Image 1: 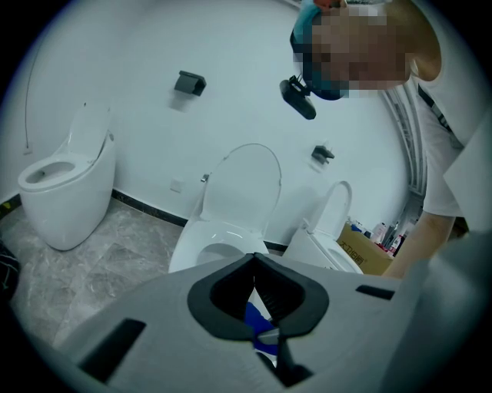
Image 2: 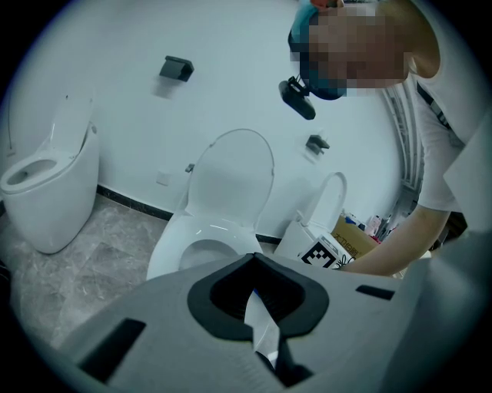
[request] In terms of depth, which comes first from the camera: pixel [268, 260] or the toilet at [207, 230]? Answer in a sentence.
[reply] Weighing pixel [268, 260] against the toilet at [207, 230] for camera distance, the nearer is pixel [268, 260].
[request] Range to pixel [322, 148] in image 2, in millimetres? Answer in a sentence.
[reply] The distance between the lens and pixel [322, 148] in image 2 is 869 millimeters.
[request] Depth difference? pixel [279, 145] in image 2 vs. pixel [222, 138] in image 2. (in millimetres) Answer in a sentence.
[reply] With pixel [222, 138] in image 2 set to zero depth, pixel [279, 145] in image 2 sits at 351 millimeters.
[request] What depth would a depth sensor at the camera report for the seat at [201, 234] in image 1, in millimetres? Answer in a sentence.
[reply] The depth of the seat at [201, 234] in image 1 is 403 millimeters.
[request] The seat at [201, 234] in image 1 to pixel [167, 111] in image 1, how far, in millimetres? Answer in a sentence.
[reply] The actual distance between the seat at [201, 234] in image 1 and pixel [167, 111] in image 1 is close to 832 millimeters.
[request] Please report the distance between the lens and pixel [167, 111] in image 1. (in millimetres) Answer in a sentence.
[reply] Relative to the camera, pixel [167, 111] in image 1 sits at a depth of 588 millimeters.
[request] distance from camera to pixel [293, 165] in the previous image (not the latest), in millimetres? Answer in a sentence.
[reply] The z-distance from the camera to pixel [293, 165] in the previous image (not the latest) is 878 millimeters.
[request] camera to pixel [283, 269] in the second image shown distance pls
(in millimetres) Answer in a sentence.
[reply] As far as I can tell, pixel [283, 269] in the second image shown is 73 millimeters from the camera.
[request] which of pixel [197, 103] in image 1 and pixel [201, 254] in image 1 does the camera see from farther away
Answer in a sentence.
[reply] Comparing pixel [197, 103] in image 1 with pixel [201, 254] in image 1, the object at greater depth is pixel [197, 103] in image 1.
